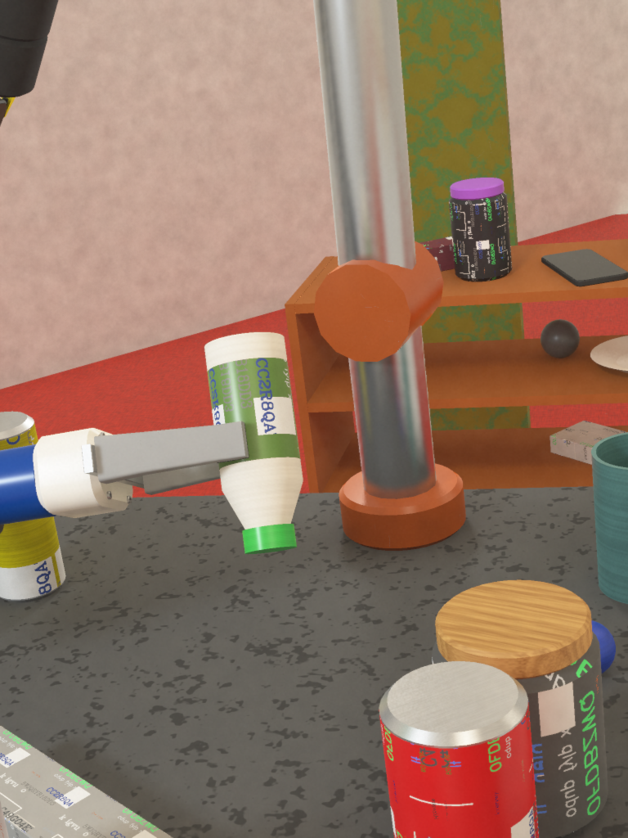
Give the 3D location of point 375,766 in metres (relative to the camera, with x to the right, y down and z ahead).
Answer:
(0.035, 0.195, 0.782)

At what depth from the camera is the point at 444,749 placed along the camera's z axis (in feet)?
1.929

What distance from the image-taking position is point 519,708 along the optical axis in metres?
0.604

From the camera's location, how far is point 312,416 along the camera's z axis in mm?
1960

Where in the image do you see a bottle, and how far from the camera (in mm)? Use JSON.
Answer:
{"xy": [270, 435], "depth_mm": 788}

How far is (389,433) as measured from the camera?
101.6 cm

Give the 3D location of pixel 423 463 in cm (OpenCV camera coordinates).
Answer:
(8.2, 3.3, 103.2)

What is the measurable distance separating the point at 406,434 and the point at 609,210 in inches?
172.49

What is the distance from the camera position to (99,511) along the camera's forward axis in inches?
32.69

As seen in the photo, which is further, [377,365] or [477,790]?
[377,365]

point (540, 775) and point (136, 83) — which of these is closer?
point (540, 775)

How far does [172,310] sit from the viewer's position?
4352 millimetres

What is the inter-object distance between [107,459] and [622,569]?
352mm

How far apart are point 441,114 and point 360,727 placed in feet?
6.506

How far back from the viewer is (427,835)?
0.609 meters

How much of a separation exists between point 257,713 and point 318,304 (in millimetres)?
296

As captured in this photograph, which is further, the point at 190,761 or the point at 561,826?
the point at 190,761

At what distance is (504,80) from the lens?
2605 millimetres
